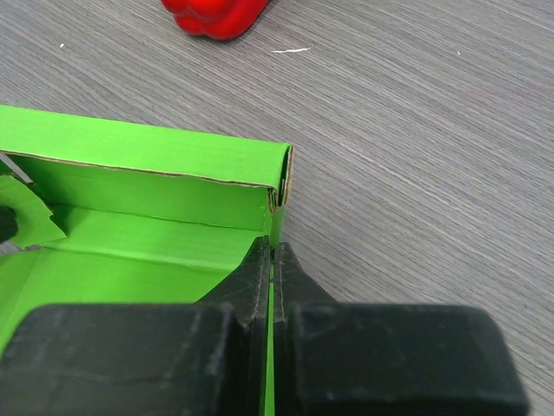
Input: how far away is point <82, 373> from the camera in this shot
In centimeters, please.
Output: 3.1
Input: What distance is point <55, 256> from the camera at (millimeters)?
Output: 185
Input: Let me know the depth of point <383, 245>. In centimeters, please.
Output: 18.3
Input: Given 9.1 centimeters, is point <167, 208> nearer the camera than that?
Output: No
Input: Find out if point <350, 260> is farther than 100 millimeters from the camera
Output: Yes
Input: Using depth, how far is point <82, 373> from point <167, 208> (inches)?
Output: 6.2
